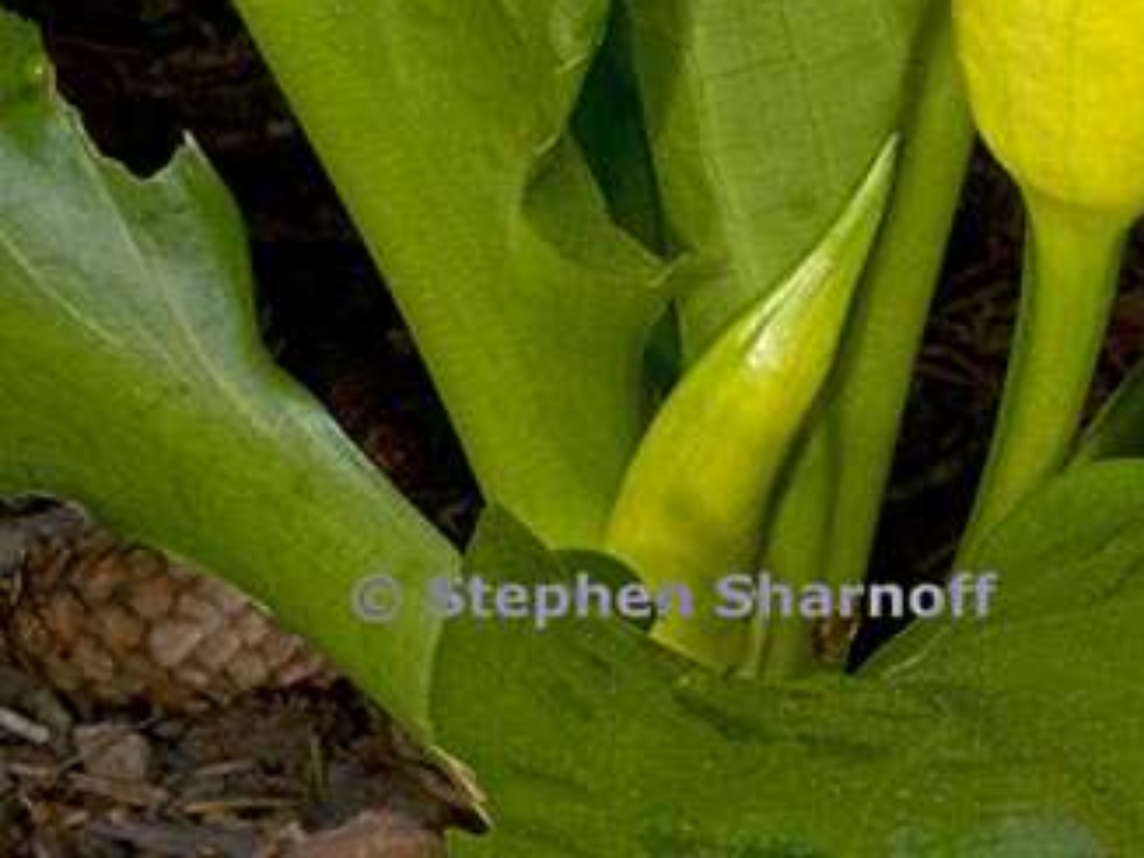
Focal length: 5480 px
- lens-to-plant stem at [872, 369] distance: 0.899 meters
